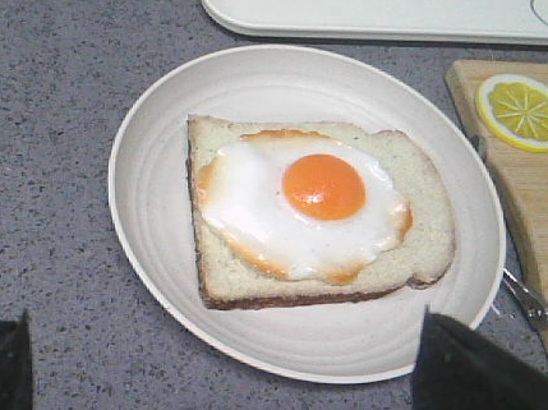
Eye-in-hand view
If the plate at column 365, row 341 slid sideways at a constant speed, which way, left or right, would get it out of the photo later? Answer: left
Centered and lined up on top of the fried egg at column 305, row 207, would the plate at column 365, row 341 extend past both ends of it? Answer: yes
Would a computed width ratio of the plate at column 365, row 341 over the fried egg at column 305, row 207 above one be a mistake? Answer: no
